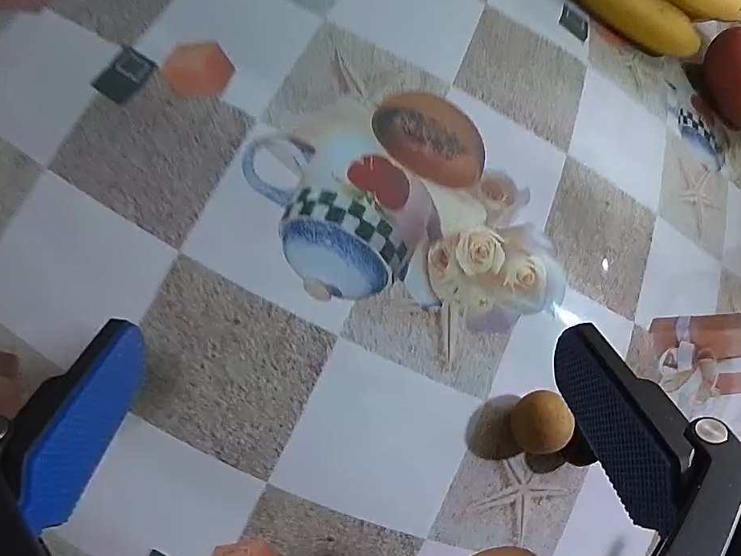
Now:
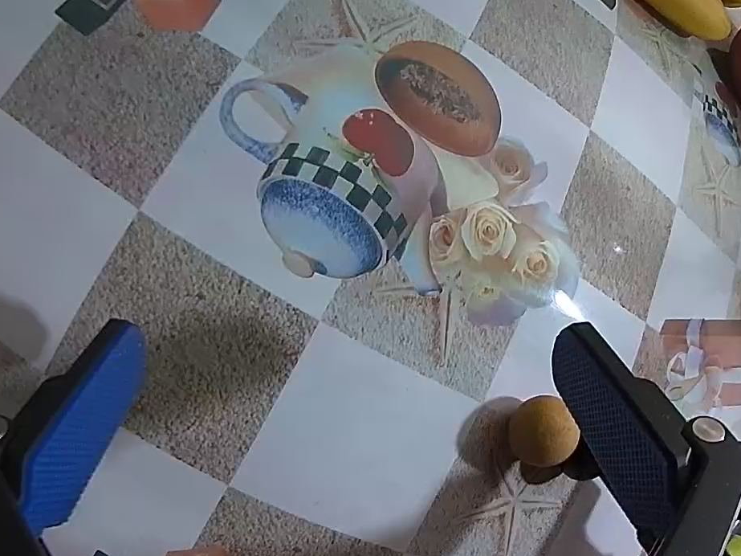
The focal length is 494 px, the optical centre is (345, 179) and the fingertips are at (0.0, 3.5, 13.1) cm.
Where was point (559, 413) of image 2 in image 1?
[554, 404]
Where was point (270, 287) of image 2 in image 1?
[295, 310]
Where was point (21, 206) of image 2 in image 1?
[75, 253]
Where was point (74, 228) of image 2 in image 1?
[121, 270]
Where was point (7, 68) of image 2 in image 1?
[52, 135]
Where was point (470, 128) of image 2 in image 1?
[457, 163]
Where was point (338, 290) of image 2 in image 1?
[352, 309]
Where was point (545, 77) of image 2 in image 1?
[523, 112]
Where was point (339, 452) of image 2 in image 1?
[362, 449]
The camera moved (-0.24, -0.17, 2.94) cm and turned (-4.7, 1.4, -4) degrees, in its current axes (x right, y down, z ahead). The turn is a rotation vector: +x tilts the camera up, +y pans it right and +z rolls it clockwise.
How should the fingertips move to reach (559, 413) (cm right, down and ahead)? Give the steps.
Match in image 1: (554, 404)
Lens distortion: large, but it has little effect on this depth
Corrected for the turn = (554, 404) rotated by (4.7, -1.4, 4) degrees = (519, 368)
Shift in y = 368 - 413 = -45 px
Pixels from centre = 368 - 179 = 189 px
Depth = (focal length · move down - pixels from centre · move ahead) / shift = (494 · (-0.17) - 189 · 2.94) / (-45) = (-83.98 - 555.66) / (-45) = -639.64 / (-45) = 14.2 cm
Right of the camera ≈ 7.2 cm
Down from the camera ≈ 7.9 cm
From the fingertips = (right, down, depth) - fingertips = (7.2, 7.9, 14.2) - (0.0, 3.5, 13.1) = (7.2, 4.4, 1.1) cm
Between the fingers? no
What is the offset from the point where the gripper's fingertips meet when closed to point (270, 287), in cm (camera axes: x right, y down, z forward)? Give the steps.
Match in image 1: (295, 310)
Lens distortion: small
Corrected for the turn = (295, 310) rotated by (4.7, -1.4, 4) degrees = (276, 264)
Shift in y = 264 - 287 = -23 px
Pixels from centre = 264 - 179 = 85 px
Depth = (focal length · move down - pixels from centre · move ahead) / shift = (494 · (-0.17) - 85 · 2.94) / (-23) = (-83.98 - 249.9) / (-23) = -333.88 / (-23) = 14.5 cm
Right of the camera = (x - centre x) · depth / focal length = (270 - 345) · 14.5 / 494 = -2.2 cm
Down from the camera = (y - centre y) · depth / focal length = (287 - 179) · 14.5 / 494 = 3.2 cm
From the fingertips = (right, down, depth) - fingertips = (-2.2, 3.2, 14.5) - (0.0, 3.5, 13.1) = (-2.2, -0.3, 1.4) cm
Between the fingers? maybe
